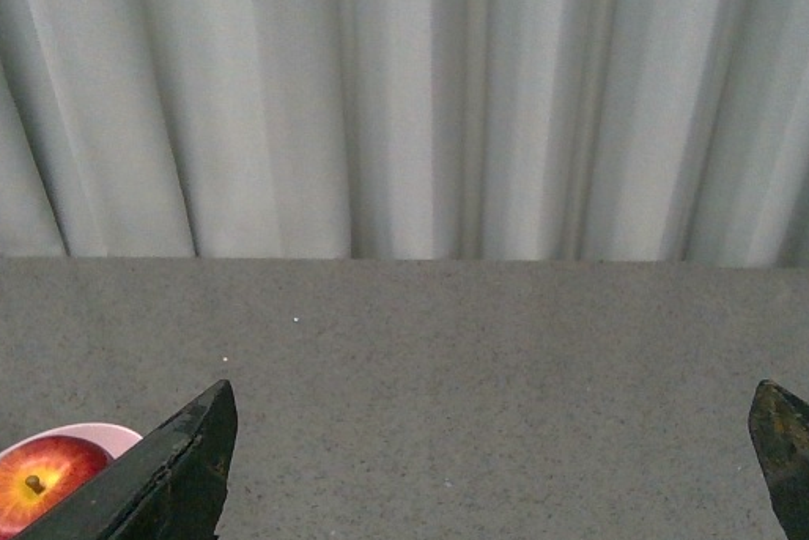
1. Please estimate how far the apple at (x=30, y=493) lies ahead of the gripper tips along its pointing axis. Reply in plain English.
The approach-axis offset between the TCP and the apple at (x=30, y=493) is 6.1 inches.
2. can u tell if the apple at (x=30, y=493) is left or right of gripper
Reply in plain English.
To line up with the apple at (x=30, y=493), the gripper must shift left.
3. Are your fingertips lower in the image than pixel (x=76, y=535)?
No.
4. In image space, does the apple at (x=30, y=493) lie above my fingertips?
No.
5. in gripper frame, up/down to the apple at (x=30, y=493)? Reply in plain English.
In the gripper frame, the vertical correction needed to align with the apple at (x=30, y=493) is 8.5 inches down.
